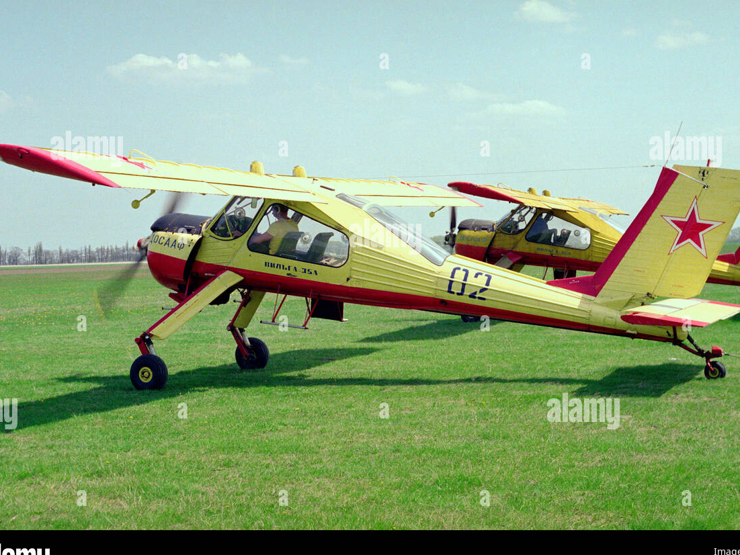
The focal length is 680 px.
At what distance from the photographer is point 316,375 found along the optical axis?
40.2 ft

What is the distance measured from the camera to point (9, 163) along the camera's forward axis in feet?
30.2

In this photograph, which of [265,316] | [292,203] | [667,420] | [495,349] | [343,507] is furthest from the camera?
[265,316]

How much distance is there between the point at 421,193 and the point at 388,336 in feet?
11.8

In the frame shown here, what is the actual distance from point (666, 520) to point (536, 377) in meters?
5.54

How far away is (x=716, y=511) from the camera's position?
566 centimetres

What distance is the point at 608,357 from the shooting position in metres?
12.4

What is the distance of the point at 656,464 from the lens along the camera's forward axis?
677cm

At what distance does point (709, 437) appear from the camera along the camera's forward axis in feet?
24.9

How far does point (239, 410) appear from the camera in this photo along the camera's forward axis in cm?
974

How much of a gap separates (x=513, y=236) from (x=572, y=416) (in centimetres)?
1169

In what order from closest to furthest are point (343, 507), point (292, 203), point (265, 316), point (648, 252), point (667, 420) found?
point (343, 507) → point (667, 420) → point (648, 252) → point (292, 203) → point (265, 316)

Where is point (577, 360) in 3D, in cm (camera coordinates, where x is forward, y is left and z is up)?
(1224, -373, -149)

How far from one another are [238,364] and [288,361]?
1.08 metres

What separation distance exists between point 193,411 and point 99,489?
3.07 meters

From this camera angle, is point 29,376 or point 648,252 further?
point 29,376

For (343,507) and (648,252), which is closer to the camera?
(343,507)

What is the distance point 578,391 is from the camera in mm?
9833

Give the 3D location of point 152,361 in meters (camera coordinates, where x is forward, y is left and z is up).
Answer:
(11.08, 3.49, -1.35)

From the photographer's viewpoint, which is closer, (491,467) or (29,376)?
(491,467)

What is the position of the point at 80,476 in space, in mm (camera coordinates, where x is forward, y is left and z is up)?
(7115, 2967, -2042)

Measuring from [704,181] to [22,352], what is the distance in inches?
552

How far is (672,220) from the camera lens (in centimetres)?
974
